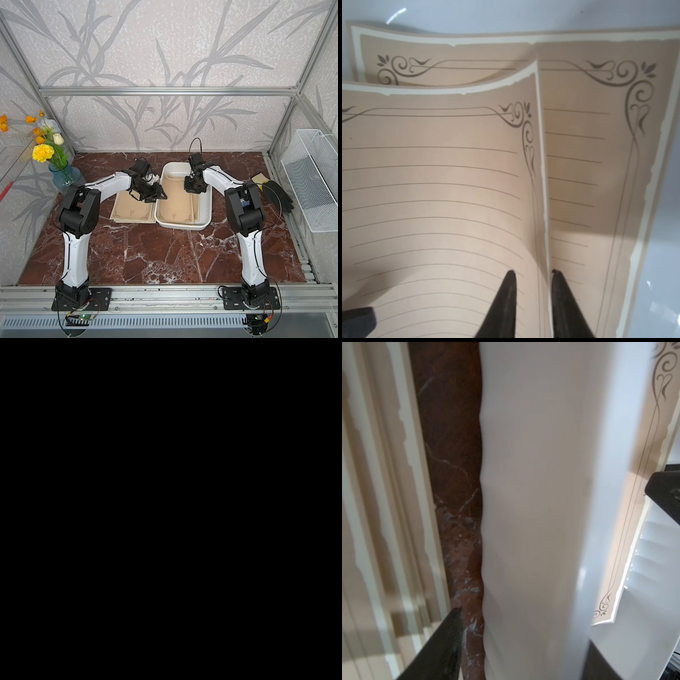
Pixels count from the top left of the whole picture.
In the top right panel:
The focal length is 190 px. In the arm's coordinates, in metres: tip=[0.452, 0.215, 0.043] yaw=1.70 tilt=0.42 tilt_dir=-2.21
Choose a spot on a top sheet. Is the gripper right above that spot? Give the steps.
Top sheet: at (433, 190)
Where the gripper would land: (546, 249)
Error right in the picture ≈ -0.073 m
Error up in the picture ≈ 0.032 m
Picture right, in the arm's axes = (cos(yaw), sin(yaw)) = (cos(1.70), sin(1.70)) = (-0.129, 0.992)
Picture up, in the arm's axes = (-sin(yaw), cos(yaw)) = (-0.992, -0.129)
Move = error right * picture right + error up * picture up = -0.073 * (-0.129, 0.992) + 0.032 * (-0.992, -0.129) = (-0.022, -0.077) m
New position = tip + move = (0.452, 0.215) + (-0.022, -0.077) = (0.430, 0.138) m
Distance to move = sqrt((-0.022)^2 + (-0.077)^2) = 0.080 m
Lined up (within 0.02 m)? 0.080 >= 0.02, so no
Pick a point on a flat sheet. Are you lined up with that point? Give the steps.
Flat sheet: at (598, 146)
Where the gripper would land: (546, 249)
Error right in the picture ≈ 0.027 m
Error up in the picture ≈ 0.060 m
Picture right, in the arm's axes = (cos(yaw), sin(yaw)) = (cos(1.70), sin(1.70)) = (-0.129, 0.992)
Picture up, in the arm's axes = (-sin(yaw), cos(yaw)) = (-0.992, -0.129)
Move = error right * picture right + error up * picture up = 0.027 * (-0.129, 0.992) + 0.060 * (-0.992, -0.129) = (-0.063, 0.019) m
New position = tip + move = (0.452, 0.215) + (-0.063, 0.019) = (0.389, 0.234) m
Distance to move = sqrt((-0.063)^2 + 0.019^2) = 0.066 m
Lined up (within 0.02 m)? 0.066 >= 0.02, so no
